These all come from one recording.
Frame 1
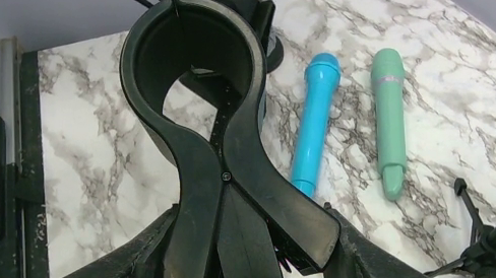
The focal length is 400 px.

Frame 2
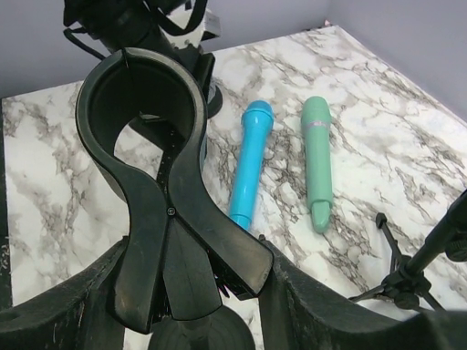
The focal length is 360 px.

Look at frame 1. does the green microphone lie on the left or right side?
right
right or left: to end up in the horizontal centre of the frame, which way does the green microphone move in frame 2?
left
